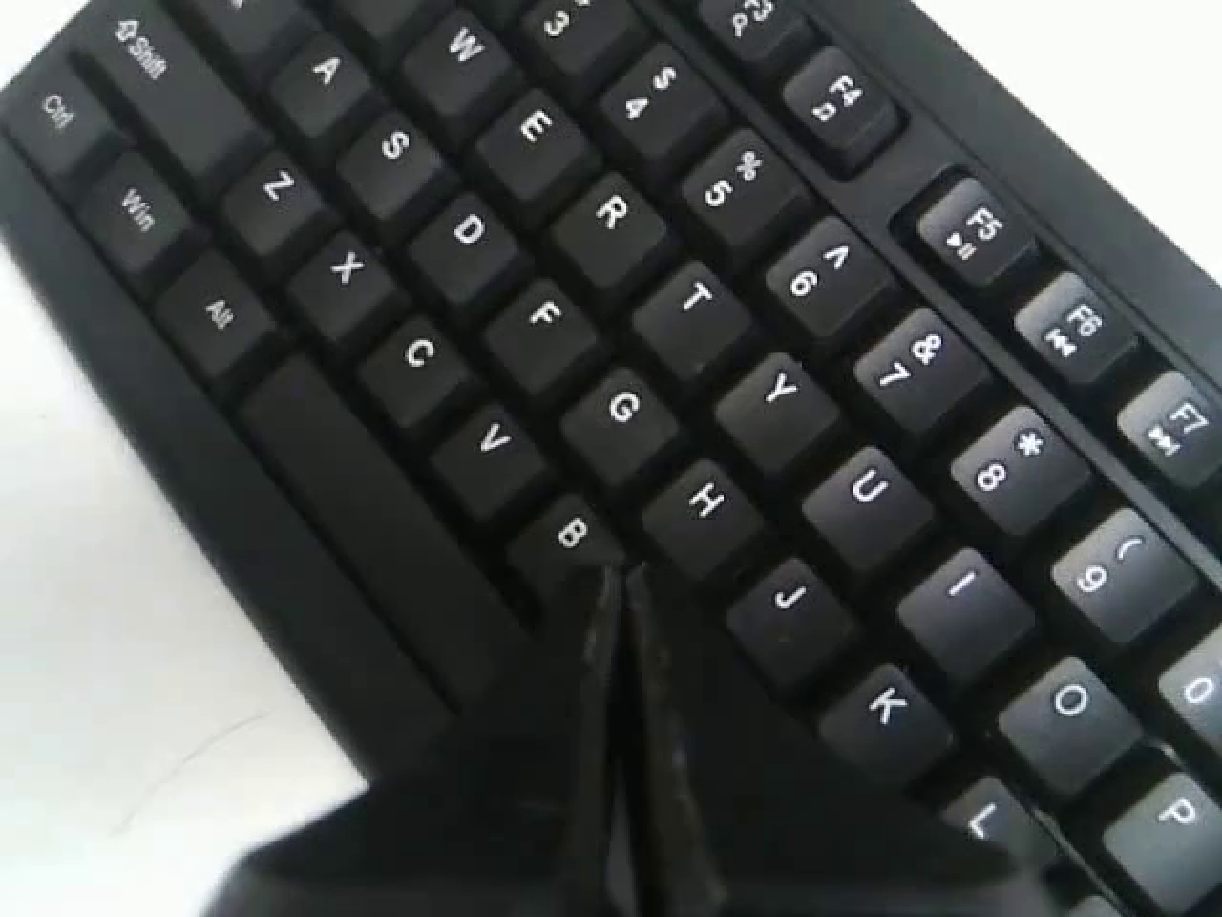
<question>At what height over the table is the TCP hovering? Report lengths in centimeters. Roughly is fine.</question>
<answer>4cm</answer>
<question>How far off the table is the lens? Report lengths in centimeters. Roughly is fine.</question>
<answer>16cm</answer>
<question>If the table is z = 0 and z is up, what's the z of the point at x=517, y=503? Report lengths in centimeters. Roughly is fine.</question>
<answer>2cm</answer>
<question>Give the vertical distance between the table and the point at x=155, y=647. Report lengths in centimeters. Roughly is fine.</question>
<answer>0cm</answer>
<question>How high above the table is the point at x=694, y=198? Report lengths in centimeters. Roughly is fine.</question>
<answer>2cm</answer>
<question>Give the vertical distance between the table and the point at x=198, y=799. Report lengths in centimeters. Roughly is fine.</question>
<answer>0cm</answer>
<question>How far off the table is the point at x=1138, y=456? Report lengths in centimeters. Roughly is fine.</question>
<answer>2cm</answer>
